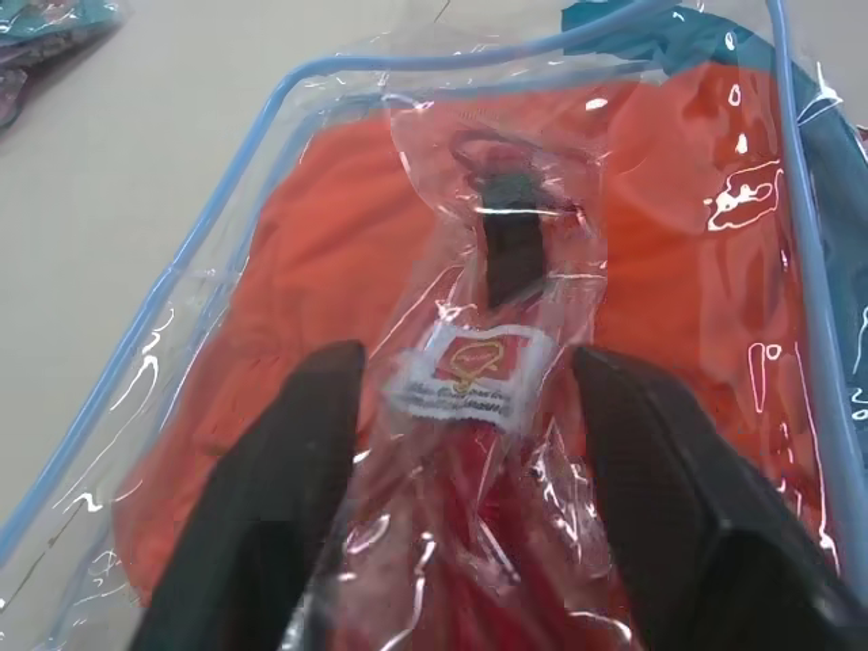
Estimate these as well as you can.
(1) right or left: where does the cloth near column 330, row 210 have to go to get to the small white label?
(A) right
(B) left
Solution: (A)
(2) Would getting the small white label to the cloth near column 330, row 210 involve moving it closer to the camera or farther from the camera?
(A) farther
(B) closer
Solution: (A)
(3) Where is the small white label vertically in the frame compared to the cloth near column 330, row 210, up or down?
(A) down
(B) up
Solution: (A)
